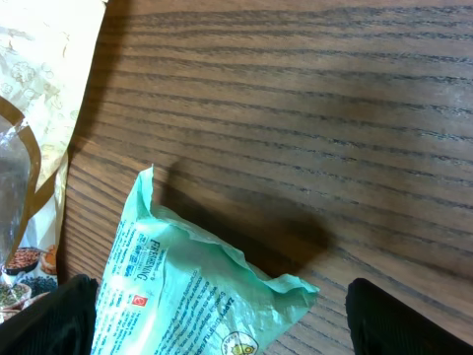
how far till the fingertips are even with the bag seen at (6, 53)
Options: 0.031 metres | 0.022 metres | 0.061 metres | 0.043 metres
0.061 metres
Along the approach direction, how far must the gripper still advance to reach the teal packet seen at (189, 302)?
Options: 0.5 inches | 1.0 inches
0.5 inches
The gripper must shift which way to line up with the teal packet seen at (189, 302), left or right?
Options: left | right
left
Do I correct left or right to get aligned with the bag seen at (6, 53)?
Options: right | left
left
